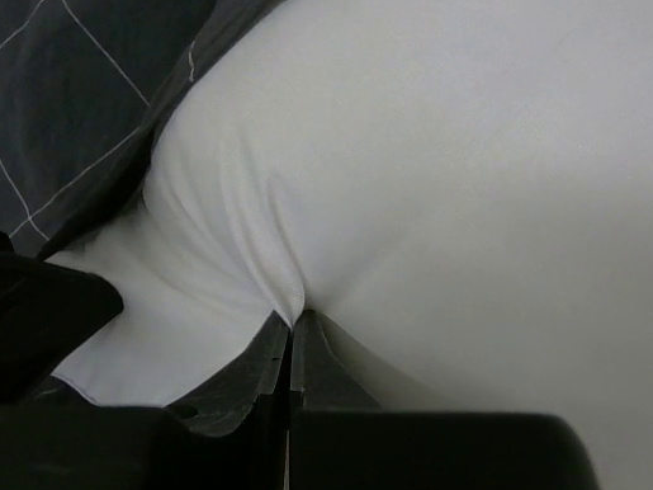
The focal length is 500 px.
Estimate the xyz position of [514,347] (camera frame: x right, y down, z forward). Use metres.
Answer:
(0.043, 0.024, 0.115)

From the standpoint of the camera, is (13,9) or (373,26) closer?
(373,26)

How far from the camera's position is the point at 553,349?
0.368ft

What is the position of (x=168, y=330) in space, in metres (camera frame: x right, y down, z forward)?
(-0.053, 0.028, 0.163)

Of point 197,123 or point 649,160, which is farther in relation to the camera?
point 197,123

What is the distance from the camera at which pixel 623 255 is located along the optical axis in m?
0.106

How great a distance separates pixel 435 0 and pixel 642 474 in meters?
0.116

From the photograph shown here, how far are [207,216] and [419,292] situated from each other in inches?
2.58

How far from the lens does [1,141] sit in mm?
295

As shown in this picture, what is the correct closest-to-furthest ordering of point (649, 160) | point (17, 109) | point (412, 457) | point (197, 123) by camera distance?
point (412, 457) → point (649, 160) → point (197, 123) → point (17, 109)

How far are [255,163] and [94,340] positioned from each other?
101 mm

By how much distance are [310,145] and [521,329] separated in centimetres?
6.7

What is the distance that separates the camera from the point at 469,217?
115mm

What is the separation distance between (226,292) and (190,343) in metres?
0.023

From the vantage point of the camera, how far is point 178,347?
161 millimetres

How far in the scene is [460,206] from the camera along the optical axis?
0.378 ft

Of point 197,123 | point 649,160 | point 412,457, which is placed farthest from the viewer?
point 197,123

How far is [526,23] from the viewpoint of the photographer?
4.35 inches

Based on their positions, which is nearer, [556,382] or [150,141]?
[556,382]

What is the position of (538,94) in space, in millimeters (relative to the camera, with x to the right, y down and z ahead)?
(46, -33, 110)

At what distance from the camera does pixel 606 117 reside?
10.6cm

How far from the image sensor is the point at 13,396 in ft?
0.454

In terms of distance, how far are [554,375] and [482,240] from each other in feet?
0.113
